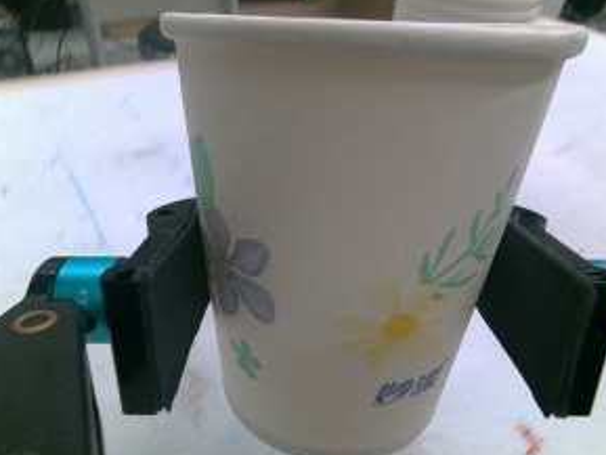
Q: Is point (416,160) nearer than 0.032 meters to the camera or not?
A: No.
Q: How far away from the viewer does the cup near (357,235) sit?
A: 0.069 meters.
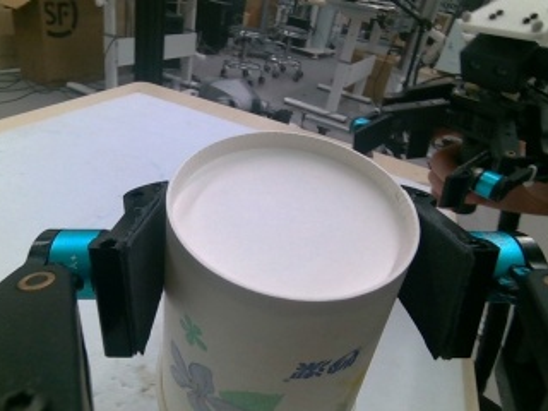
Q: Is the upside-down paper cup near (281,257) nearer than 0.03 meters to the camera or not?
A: No.
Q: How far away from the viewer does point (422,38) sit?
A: 1.568 meters.
